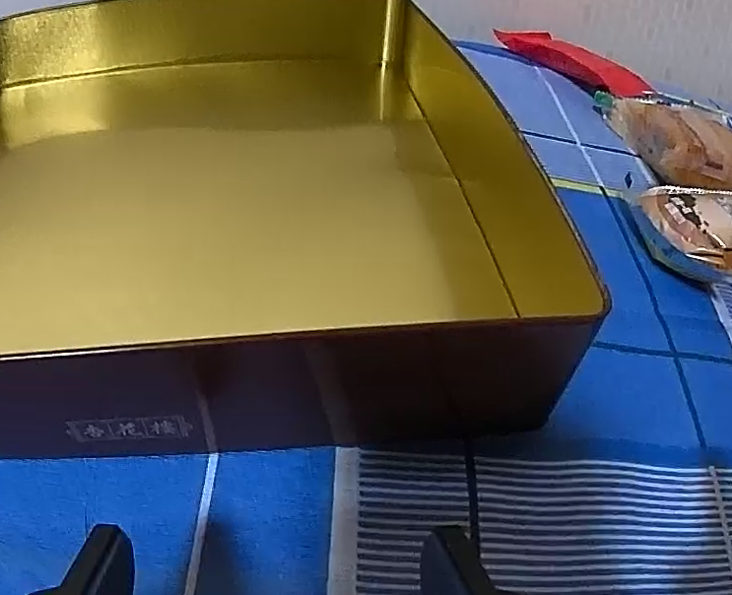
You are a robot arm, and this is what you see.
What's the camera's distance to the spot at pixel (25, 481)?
6.0 in
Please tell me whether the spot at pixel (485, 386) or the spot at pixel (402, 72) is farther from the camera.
the spot at pixel (402, 72)
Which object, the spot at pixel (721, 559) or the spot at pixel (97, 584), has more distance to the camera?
the spot at pixel (721, 559)
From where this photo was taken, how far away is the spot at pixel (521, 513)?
6.6 in
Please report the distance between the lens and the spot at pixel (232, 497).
6.3 in
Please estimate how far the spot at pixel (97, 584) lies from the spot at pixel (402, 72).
13.3 in
